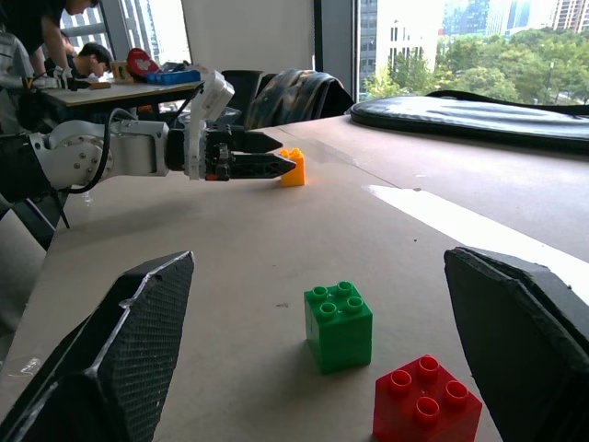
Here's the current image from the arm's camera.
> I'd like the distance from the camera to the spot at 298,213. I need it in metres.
~0.390 metres
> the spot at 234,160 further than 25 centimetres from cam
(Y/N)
Y
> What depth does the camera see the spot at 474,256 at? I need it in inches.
~3.5 inches
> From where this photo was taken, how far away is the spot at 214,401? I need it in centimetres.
~19.7 centimetres
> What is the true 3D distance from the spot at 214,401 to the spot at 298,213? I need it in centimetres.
~22.6 centimetres
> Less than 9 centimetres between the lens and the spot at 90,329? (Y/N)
Y
